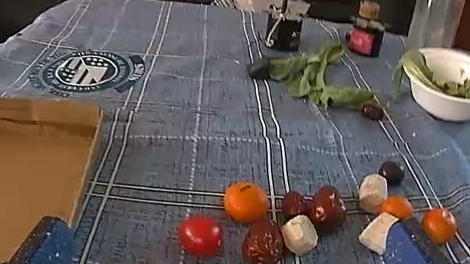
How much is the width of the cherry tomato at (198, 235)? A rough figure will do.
0.03 meters.

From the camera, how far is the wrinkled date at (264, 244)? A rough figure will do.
0.27 meters.

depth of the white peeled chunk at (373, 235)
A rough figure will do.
0.29 meters.

